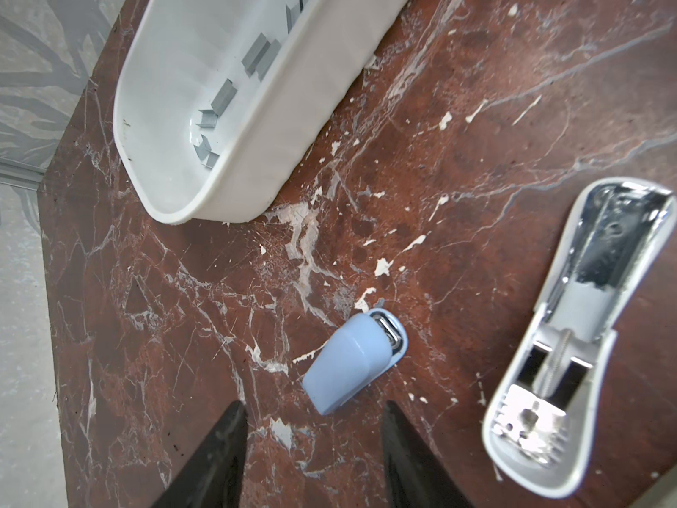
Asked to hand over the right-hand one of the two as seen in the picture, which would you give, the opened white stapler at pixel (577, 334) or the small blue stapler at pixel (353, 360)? the opened white stapler
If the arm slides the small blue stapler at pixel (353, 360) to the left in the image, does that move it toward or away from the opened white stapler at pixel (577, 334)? away from
